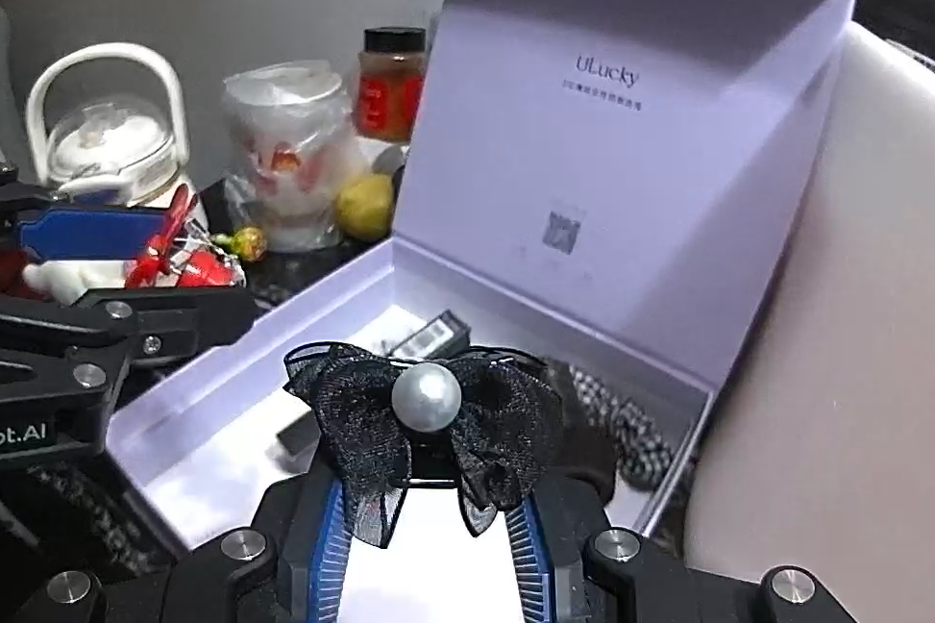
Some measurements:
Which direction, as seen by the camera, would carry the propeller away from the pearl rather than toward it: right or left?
left

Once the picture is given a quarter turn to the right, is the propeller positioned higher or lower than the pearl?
higher

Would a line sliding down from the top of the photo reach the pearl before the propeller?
no

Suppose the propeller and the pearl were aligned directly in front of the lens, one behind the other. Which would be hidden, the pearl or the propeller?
the propeller

